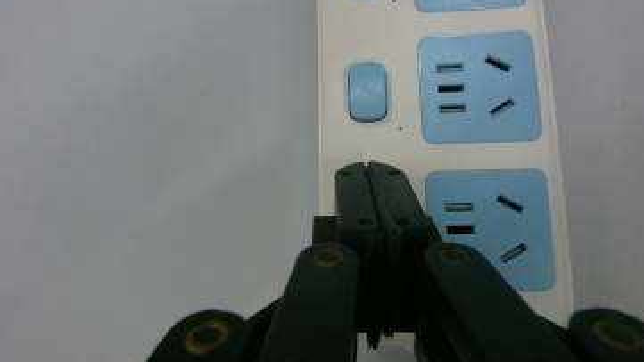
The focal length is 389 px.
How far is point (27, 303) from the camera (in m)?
0.15
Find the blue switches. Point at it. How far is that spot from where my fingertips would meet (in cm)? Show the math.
Where the fingertips would meet: at (368, 193), depth ≈ 11.4 cm
Blue switches: at (368, 89), depth ≈ 12.0 cm
Ahead = object depth − fingertip depth = 12.0 − 11.4 = 0.6 cm
Right of the fingertips ≈ 0.1 cm
Down from the fingertips ≈ -3.1 cm
Total distance = √(ahead² + right² + down²) = √(0.6² + 0.1² + (-3.1)²) = 3.2 cm
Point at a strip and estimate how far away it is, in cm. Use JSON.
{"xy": [478, 88], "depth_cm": 11.8}
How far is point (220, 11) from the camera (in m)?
0.17
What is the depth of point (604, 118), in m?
0.14
